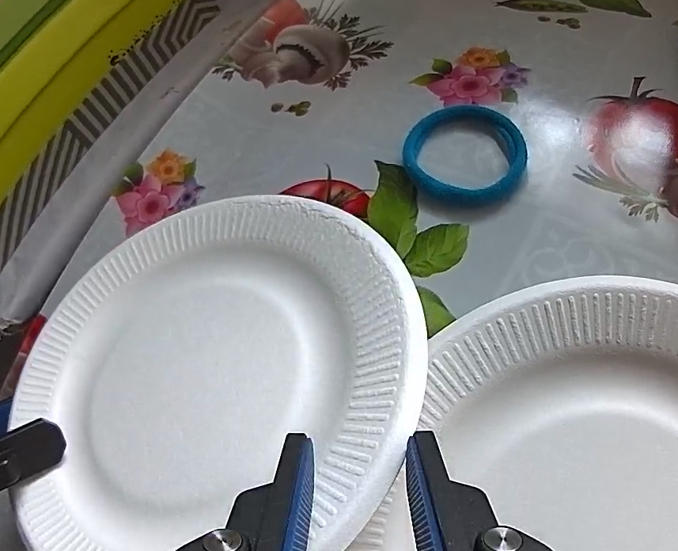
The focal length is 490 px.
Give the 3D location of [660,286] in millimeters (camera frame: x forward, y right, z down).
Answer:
(135, 105, 1)

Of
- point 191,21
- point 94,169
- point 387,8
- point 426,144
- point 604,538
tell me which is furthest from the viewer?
point 191,21

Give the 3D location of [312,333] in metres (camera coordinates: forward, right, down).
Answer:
(0.154, -0.009, 0.018)

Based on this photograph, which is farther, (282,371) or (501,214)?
(501,214)

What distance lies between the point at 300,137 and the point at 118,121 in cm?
20.1

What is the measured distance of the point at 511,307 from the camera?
6.10 inches

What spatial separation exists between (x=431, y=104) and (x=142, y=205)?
6.58 inches

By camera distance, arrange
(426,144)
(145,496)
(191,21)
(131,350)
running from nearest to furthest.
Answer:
(145,496)
(131,350)
(426,144)
(191,21)

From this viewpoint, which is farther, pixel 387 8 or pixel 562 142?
pixel 387 8

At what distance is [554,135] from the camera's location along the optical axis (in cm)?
19.7

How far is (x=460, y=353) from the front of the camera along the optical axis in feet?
0.51

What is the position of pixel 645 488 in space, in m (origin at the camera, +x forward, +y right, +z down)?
(0.115, 0.093, 0.062)

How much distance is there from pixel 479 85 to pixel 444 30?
0.202 ft

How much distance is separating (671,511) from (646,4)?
0.937 feet

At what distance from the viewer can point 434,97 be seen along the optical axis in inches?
9.19

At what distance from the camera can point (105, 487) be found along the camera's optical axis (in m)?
0.15

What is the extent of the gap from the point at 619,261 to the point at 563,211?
0.03 m

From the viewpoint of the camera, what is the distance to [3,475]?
132 mm

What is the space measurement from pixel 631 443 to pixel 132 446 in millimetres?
168

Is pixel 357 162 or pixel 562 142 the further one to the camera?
pixel 357 162

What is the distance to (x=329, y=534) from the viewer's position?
0.11m

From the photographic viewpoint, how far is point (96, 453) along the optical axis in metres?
0.16

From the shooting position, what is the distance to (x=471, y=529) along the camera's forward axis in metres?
0.08
